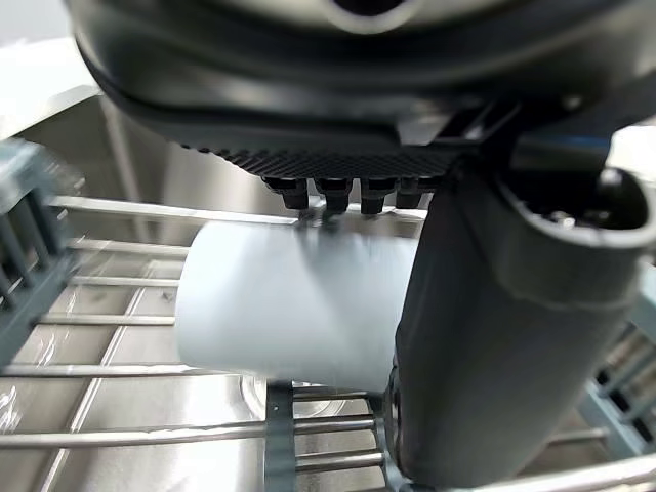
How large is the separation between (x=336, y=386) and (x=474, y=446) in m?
0.06

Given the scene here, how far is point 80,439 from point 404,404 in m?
0.11

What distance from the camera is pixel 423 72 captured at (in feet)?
0.14

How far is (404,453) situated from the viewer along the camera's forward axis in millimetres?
90

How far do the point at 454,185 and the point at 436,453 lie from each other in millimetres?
66

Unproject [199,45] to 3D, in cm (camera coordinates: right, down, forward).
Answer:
(-1.9, -2.9, 4.1)

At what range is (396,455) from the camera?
0.10 m

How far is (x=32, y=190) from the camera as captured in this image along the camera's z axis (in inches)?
6.09

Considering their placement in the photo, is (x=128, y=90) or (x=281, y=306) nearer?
(x=128, y=90)

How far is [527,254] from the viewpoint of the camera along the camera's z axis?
0.144ft

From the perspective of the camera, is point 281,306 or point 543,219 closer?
point 543,219

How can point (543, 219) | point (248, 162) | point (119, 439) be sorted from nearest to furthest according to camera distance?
point (543, 219), point (248, 162), point (119, 439)

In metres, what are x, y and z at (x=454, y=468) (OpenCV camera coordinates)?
(0.029, 0.053, 0.078)

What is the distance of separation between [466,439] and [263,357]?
7.2cm

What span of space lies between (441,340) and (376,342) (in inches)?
1.94

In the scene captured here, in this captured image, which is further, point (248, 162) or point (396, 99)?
point (248, 162)

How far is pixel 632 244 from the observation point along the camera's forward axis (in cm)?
4.0

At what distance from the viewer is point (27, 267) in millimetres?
152

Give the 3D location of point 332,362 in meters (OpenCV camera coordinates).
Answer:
(-0.003, 0.036, 0.110)

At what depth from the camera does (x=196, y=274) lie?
0.378ft

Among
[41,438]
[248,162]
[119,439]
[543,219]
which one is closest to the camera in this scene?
[543,219]

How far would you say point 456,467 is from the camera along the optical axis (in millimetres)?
77

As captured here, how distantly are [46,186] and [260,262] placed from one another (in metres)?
0.14
